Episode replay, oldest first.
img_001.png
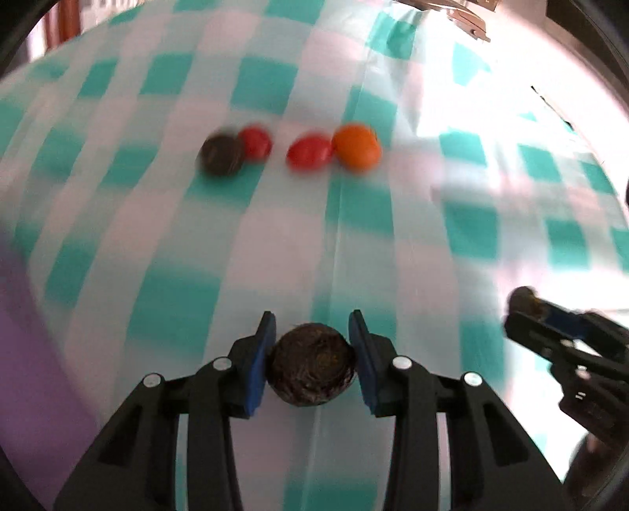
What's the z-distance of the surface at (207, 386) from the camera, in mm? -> 62 millimetres from the camera.
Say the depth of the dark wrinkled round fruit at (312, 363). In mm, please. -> 90 millimetres or so.
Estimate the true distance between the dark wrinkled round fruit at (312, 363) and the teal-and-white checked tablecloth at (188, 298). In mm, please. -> approx 78 millimetres
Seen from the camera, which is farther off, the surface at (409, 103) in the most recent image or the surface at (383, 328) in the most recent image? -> The surface at (409, 103) in the most recent image is the farther one.
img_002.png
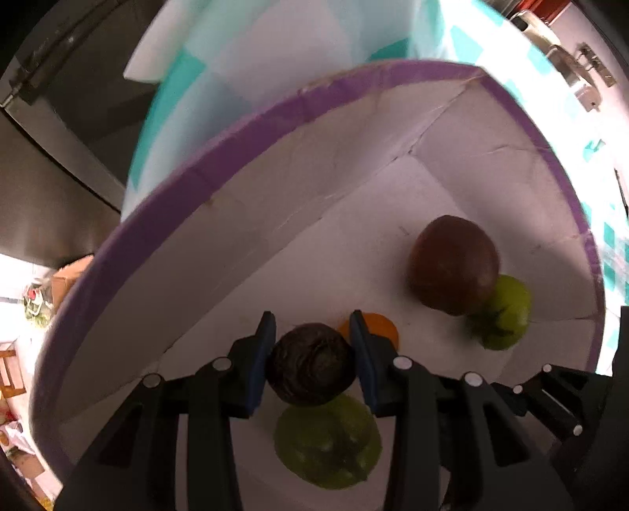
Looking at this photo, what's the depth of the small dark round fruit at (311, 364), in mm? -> 86 millimetres.
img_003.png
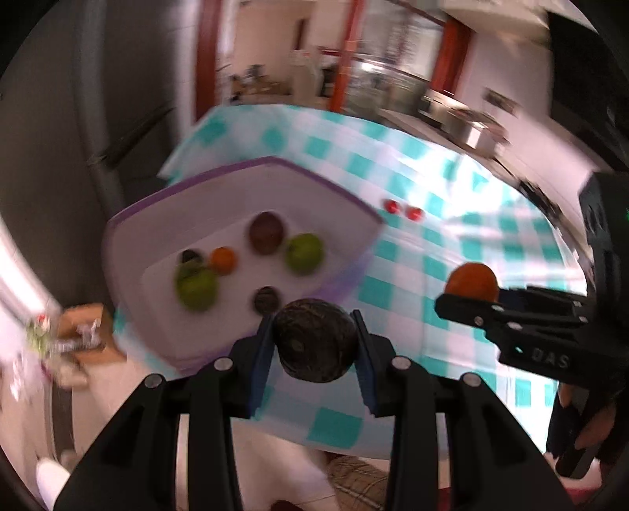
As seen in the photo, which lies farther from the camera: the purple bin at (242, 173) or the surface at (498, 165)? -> The surface at (498, 165).
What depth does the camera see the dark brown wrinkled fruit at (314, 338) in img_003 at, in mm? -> Estimated at 94 millimetres.
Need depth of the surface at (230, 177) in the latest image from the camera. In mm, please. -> That's 387 millimetres.
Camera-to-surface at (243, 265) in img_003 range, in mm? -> The surface at (243, 265) in img_003 sits about 374 millimetres away.
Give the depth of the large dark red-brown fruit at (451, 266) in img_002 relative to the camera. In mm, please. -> Its depth is about 120 millimetres.
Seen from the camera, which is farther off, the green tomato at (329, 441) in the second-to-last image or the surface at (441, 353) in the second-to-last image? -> The surface at (441, 353) in the second-to-last image is the farther one.
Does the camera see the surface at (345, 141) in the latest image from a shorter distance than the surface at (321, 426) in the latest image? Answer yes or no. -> No
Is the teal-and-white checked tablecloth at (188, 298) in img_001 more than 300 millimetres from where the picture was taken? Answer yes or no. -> No
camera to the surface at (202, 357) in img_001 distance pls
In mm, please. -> 109 millimetres, roughly.
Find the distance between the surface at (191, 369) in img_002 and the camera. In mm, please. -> 129 millimetres, roughly.
